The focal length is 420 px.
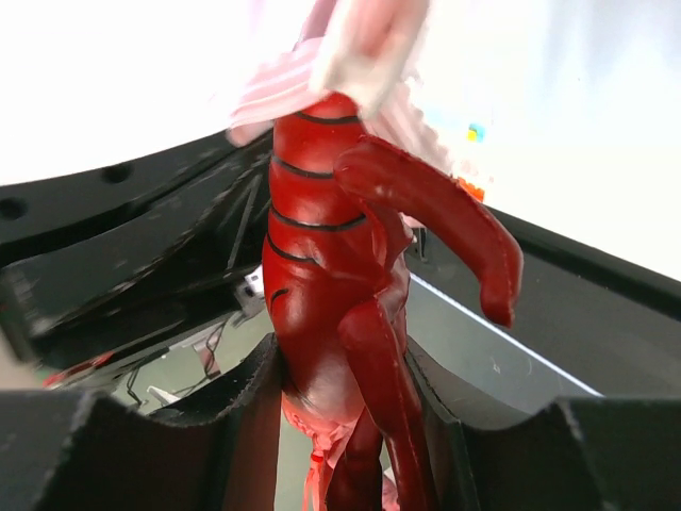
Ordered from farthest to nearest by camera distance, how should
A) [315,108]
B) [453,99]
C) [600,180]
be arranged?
[453,99] → [600,180] → [315,108]

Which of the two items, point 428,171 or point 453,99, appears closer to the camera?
point 428,171

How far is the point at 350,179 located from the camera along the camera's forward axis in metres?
0.109

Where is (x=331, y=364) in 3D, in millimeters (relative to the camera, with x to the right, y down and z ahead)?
(-6, 34, 129)

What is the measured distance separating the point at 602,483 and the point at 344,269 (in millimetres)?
88

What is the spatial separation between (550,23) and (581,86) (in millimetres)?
52

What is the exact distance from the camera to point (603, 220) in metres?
0.342

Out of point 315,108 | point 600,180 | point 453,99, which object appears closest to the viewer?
point 315,108

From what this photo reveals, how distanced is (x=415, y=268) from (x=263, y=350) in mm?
439

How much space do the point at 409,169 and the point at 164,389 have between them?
0.770m

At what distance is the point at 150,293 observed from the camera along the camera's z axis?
142 millimetres

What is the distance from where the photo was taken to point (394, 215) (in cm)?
11.9

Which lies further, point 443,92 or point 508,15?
point 443,92

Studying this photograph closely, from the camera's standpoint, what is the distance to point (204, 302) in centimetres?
17.3

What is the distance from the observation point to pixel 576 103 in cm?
32.1

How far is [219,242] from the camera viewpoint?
170 mm

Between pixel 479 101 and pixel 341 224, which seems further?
pixel 479 101

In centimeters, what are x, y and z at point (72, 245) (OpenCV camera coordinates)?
(-8.7, -0.3, 12.8)

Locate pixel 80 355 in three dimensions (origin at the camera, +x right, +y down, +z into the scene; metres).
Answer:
(-0.084, 0.032, 0.128)

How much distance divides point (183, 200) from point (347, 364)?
0.261 ft

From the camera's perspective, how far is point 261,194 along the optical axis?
167mm

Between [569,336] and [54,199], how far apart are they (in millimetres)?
420

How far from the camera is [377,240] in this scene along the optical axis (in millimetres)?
118
